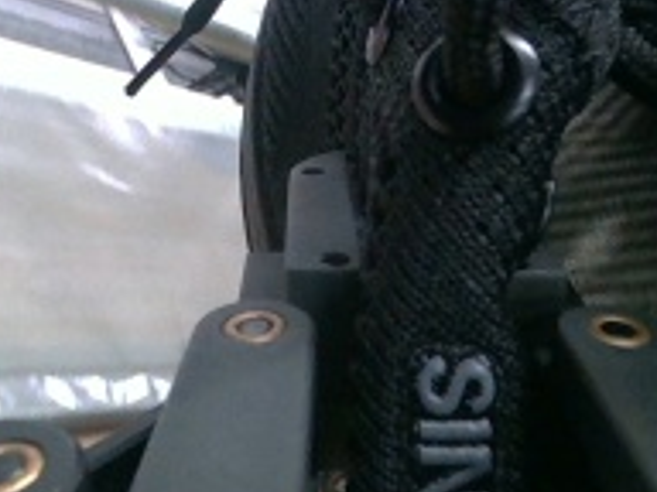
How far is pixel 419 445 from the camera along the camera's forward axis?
0.07 meters

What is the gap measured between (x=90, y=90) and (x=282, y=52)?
401 mm

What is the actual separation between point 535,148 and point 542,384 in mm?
26

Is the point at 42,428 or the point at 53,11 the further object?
the point at 53,11

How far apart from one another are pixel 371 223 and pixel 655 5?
50mm

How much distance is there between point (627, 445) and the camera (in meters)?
0.06

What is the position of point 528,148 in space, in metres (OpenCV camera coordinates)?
(0.022, -0.010, 0.079)

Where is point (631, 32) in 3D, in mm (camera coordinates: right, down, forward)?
(41, -29, 98)

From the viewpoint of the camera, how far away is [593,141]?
11.9 centimetres

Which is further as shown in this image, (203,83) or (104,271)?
(203,83)

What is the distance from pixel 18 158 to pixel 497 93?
1.275ft

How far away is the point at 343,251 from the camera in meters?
0.09

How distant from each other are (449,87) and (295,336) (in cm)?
3.1

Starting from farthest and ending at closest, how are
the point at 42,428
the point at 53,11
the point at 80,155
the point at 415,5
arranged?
1. the point at 53,11
2. the point at 80,155
3. the point at 415,5
4. the point at 42,428

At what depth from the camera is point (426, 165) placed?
7.9 centimetres

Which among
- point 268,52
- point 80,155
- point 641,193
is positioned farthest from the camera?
point 80,155

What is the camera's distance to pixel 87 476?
0.206 ft

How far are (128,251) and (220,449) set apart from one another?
1.216 ft

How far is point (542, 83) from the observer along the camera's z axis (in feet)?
0.26

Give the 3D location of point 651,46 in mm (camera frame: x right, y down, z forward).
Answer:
(44, -27, 99)

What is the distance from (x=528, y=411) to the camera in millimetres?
77

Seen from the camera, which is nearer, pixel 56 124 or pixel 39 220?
pixel 39 220

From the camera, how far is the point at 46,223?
0.39 metres
